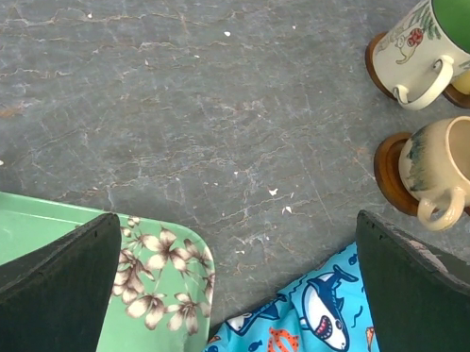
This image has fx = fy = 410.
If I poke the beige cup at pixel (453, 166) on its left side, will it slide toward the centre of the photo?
no
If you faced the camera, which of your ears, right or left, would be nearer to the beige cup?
left
